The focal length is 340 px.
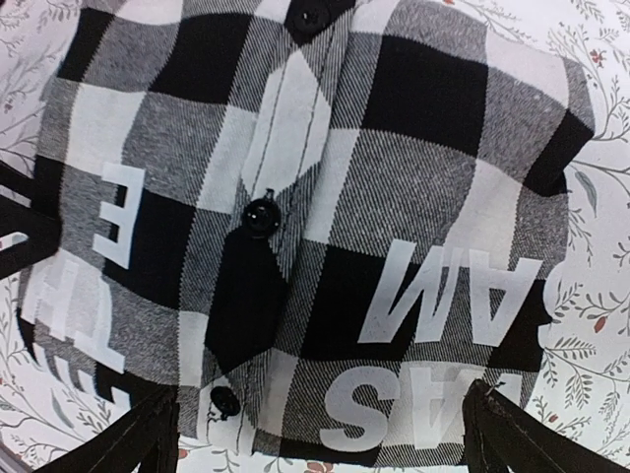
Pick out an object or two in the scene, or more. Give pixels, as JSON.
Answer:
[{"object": "lettered cloth", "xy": [325, 197]}]

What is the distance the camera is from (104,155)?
0.116 m

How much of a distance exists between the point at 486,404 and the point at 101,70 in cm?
18.7

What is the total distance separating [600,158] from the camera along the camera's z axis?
145 mm

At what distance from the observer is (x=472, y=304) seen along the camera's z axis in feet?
0.379

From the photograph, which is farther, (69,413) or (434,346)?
(69,413)

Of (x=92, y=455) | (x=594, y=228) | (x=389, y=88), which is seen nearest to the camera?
(x=92, y=455)

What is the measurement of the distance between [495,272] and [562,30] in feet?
0.580

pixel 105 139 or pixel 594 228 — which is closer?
pixel 105 139

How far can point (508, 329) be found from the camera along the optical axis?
115mm

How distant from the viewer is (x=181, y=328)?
115mm

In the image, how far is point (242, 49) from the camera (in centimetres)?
11.2

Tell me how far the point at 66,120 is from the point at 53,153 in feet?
0.052

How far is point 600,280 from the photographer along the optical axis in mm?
142

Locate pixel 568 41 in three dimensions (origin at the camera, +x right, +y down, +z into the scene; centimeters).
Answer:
(16.2, -12.4, 14.9)

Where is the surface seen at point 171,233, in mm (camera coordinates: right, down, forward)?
(-53, -1, 115)

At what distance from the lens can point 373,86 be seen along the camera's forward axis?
10.7 centimetres
